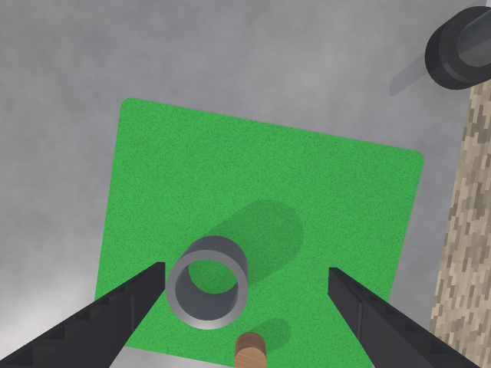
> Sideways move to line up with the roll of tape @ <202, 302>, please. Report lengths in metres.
0.060 m to the left
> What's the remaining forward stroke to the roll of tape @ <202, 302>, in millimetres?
122 mm
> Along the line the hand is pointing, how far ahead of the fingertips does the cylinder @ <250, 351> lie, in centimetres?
12.0 cm
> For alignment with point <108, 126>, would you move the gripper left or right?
left
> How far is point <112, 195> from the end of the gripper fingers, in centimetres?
24.1 cm
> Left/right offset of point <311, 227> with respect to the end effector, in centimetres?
9.0 cm to the right
